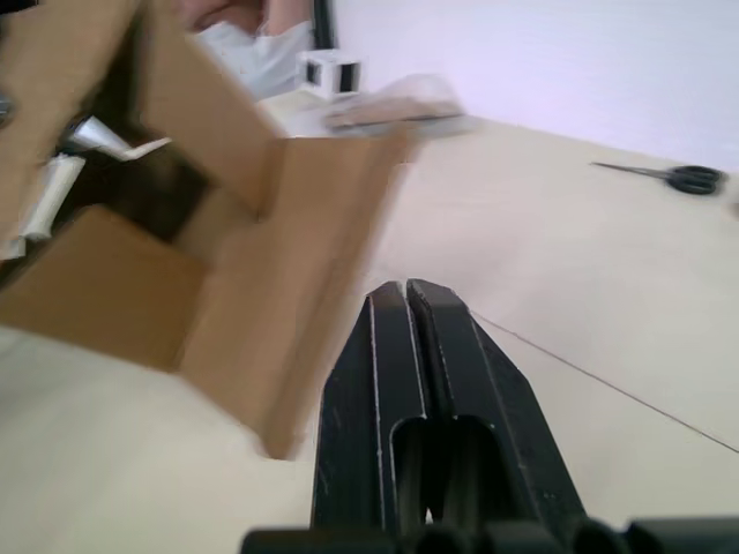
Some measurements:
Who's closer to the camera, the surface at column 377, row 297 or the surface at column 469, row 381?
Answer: Going with the surface at column 469, row 381.
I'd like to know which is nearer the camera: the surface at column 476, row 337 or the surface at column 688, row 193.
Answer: It's the surface at column 476, row 337.
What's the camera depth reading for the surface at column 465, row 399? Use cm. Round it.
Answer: The depth is 6 cm.
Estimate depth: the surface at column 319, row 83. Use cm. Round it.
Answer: 70 cm or so.
